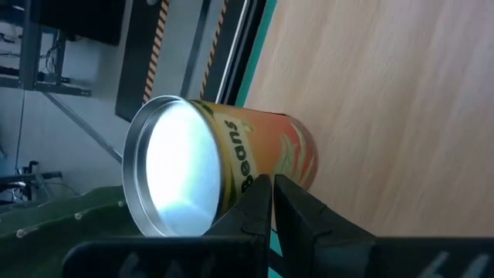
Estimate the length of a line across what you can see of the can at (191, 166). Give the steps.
True size ~ 11.7 cm
Opposite edges: (123, 166), (317, 166)
Size in the image = 317 - 123 = 194 px
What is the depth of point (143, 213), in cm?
12.7
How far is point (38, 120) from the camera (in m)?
3.269
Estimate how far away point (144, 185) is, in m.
0.131
